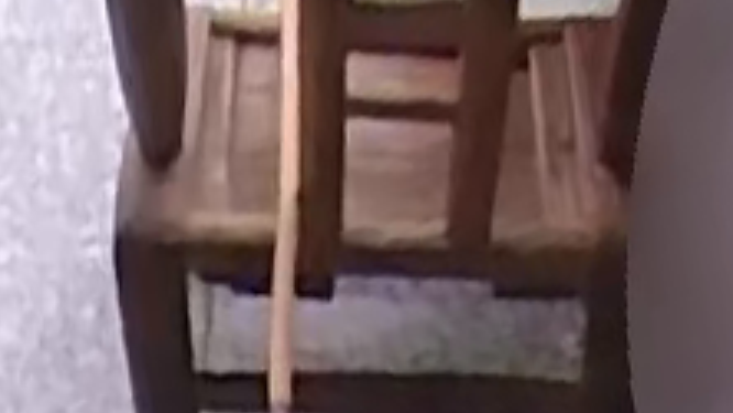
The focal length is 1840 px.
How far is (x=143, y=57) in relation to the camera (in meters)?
0.868

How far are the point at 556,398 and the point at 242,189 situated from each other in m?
0.225

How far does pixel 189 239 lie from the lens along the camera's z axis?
104.0 centimetres

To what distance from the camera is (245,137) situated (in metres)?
1.097

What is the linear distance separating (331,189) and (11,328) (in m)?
0.349

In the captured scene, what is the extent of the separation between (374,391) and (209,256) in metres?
0.134

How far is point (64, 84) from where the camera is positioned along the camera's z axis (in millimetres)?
1394

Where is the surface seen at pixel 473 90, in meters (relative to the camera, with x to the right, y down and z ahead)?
(0.053, -0.057, 0.911)

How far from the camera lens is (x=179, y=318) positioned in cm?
108.1

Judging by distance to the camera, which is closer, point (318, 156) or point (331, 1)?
point (331, 1)

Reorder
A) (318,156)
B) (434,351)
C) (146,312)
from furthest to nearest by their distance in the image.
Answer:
1. (434,351)
2. (146,312)
3. (318,156)

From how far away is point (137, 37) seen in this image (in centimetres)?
84.3

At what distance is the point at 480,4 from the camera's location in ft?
2.827

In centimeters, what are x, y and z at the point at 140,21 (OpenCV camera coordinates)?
(-10.3, -8.4, 83.2)

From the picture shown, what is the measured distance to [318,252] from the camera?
1.004 m

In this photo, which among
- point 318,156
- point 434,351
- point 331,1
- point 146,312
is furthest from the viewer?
point 434,351

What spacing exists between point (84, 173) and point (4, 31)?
0.182m

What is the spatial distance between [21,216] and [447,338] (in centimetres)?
31.5

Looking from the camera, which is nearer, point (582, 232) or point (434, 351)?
point (582, 232)

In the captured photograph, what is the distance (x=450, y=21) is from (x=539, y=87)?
30.2 cm

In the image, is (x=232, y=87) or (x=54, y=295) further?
(x=54, y=295)

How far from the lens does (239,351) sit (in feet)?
4.044

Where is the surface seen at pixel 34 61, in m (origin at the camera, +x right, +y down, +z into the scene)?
(-0.256, -0.112, 1.418)
